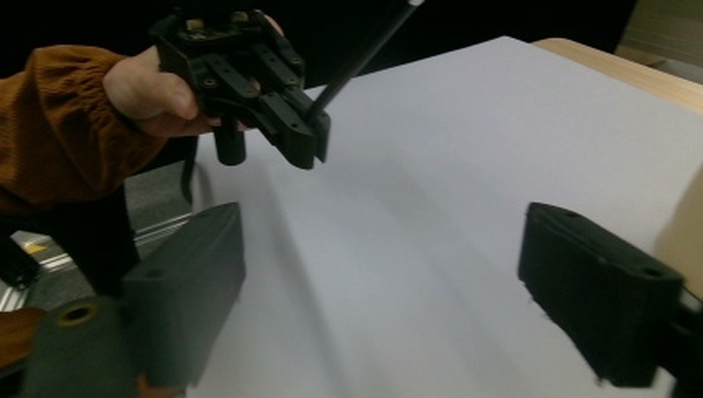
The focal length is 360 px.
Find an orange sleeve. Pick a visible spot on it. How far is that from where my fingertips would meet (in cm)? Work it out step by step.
Where the fingertips would meet: pixel (379, 218), depth ≈ 11.2 cm
Orange sleeve: pixel (73, 151), depth ≈ 27.8 cm
Forward = object depth − fingertip depth = 27.8 − 11.2 = 16.6 cm
Right of the fingertips ≈ -22.5 cm
Down from the fingertips ≈ -4.2 cm
Distance = √(forward² + right² + down²) = √(16.6² + (-22.5)² + (-4.2)²) = 28.3 cm
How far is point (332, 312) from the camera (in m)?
0.246
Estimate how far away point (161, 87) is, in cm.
21.2
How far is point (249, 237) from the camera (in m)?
0.311
